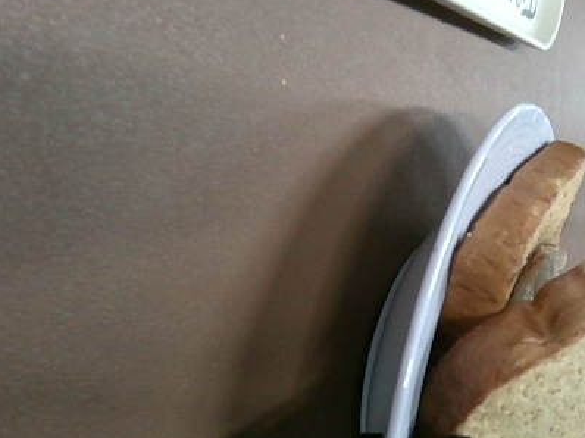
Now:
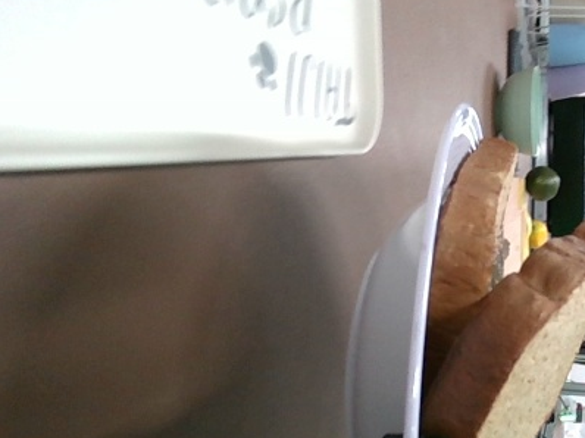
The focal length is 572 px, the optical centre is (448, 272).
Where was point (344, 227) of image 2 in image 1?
hidden
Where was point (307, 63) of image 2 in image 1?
out of view
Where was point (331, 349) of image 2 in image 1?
hidden
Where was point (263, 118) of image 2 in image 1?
out of view
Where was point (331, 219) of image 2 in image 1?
hidden
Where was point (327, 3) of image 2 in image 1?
out of view
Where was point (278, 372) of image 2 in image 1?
hidden
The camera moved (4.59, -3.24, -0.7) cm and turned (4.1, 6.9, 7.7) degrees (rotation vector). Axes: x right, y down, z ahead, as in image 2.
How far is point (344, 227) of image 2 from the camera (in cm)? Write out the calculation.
Match in image 1: hidden, so can't triangulate
Depth by eye ≈ 32.7 cm
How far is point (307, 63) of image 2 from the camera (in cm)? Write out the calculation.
Match in image 1: out of view, so can't triangulate
Depth by eye ≈ 27.1 cm
